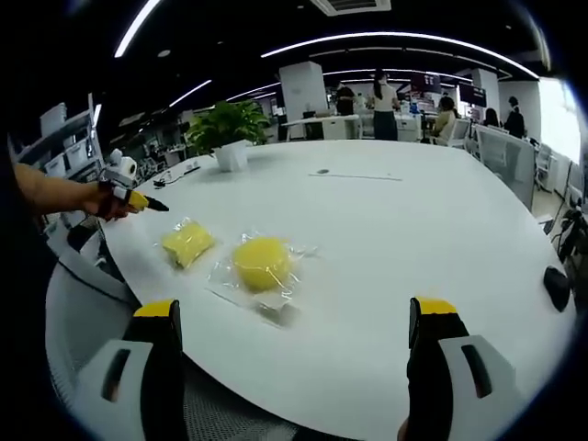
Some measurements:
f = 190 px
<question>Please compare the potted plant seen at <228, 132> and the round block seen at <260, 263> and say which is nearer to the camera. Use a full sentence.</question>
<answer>Weighing the potted plant seen at <228, 132> against the round block seen at <260, 263> for camera distance, the nearer is the round block.</answer>
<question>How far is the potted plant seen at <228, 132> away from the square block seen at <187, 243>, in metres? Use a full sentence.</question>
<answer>The real-world distance between the potted plant seen at <228, 132> and the square block seen at <187, 243> is approximately 0.588 m.</answer>
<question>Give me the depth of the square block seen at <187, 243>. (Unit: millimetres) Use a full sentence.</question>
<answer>From where the picture was taken, the square block seen at <187, 243> is about 333 mm away.</answer>
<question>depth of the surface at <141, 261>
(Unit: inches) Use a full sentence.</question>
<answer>Relative to the camera, the surface at <141, 261> sits at a depth of 13.5 in.</answer>
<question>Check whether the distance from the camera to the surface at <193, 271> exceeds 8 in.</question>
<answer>Yep</answer>
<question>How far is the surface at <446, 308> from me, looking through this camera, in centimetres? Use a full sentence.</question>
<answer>The estimated depth of the surface at <446, 308> from the camera is 7.2 cm.</answer>
